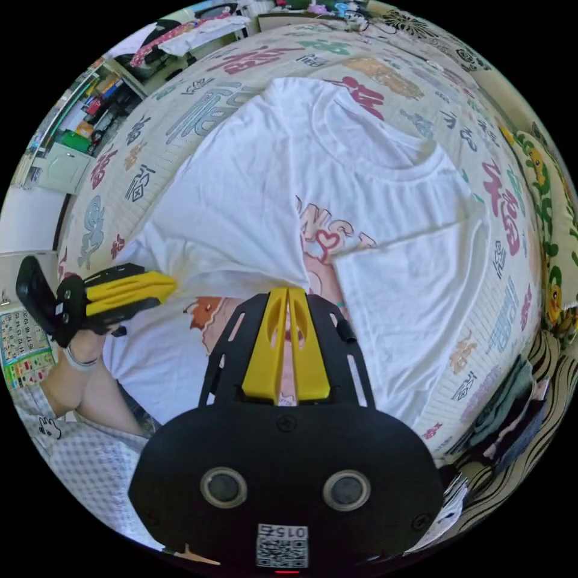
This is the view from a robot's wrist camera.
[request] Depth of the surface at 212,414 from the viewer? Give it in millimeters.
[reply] 45 millimeters
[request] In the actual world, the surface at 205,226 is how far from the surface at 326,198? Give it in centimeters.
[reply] 15.6 centimeters
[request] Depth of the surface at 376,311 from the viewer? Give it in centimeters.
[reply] 19.4 centimeters
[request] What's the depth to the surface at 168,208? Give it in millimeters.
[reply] 188 millimeters
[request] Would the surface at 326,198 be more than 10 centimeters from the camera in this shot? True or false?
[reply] true
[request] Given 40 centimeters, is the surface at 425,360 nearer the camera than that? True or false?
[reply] true
